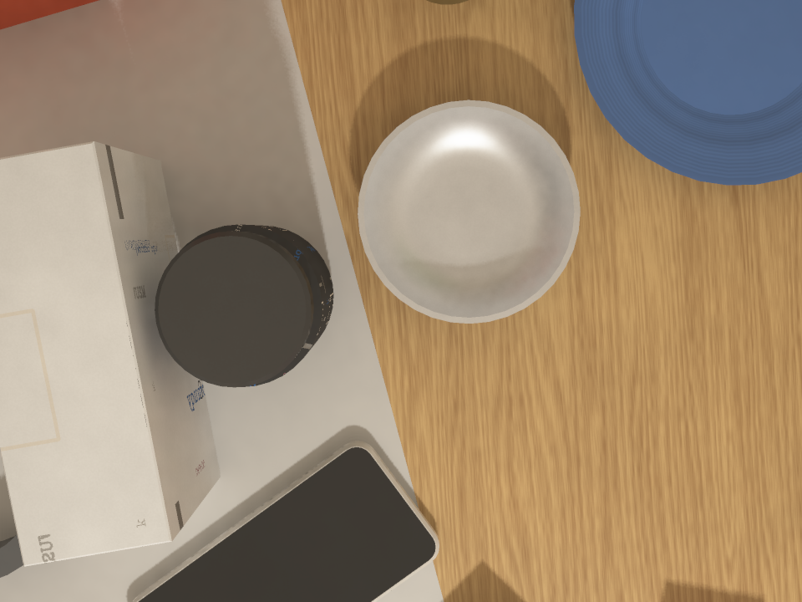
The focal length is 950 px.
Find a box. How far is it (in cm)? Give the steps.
Pixel: (93, 359)
Edges: (50, 149), (126, 549)
Span in pixels = sqrt((126 - 50)^2 + (549 - 149)^2) = 407 px
True span: about 16.6 cm
Distance = focal length * true span / span in pixels = 950 * 16.6 / 407 = 38.7 cm
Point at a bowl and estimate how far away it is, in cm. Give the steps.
Pixel: (469, 211)
Edges: (390, 290), (547, 133)
Span in pixels = sqrt((547 - 390)^2 + (290 - 133)^2) = 222 px
True span: about 10.8 cm
Distance = focal length * true span / span in pixels = 950 * 10.8 / 222 = 46.2 cm
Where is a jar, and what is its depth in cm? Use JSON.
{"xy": [243, 304], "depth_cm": 39.6}
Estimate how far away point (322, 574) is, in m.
0.494
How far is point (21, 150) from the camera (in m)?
0.487
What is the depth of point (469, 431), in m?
0.497
